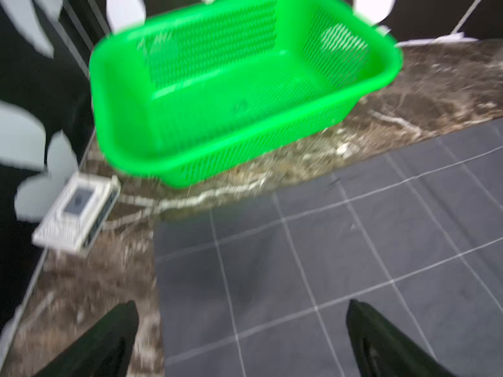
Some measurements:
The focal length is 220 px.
Which direction and how far sideways to align the fingertips with the green basket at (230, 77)?
Left 2.7 centimetres.
How far forward must the end effector still travel before its fingertips draw level with the green basket?
39.4 centimetres.
